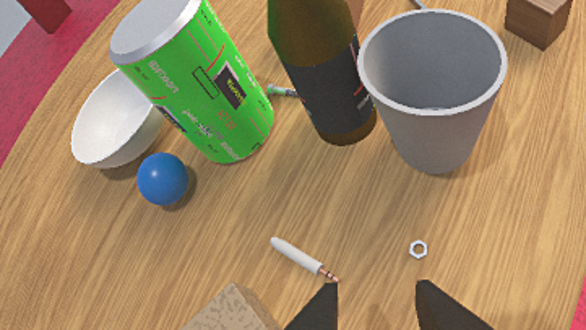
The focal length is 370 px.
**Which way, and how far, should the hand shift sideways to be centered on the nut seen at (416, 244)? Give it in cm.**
2.8cm to the right.

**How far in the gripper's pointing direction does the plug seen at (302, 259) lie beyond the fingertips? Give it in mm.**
70mm.

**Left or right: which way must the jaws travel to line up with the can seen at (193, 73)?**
Left.

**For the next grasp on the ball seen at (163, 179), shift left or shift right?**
Left.

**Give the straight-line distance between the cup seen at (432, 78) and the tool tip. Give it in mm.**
145mm.

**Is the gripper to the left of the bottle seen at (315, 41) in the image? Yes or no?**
No.

